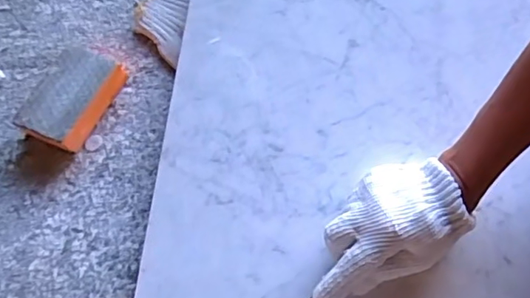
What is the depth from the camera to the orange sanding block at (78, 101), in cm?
49.6
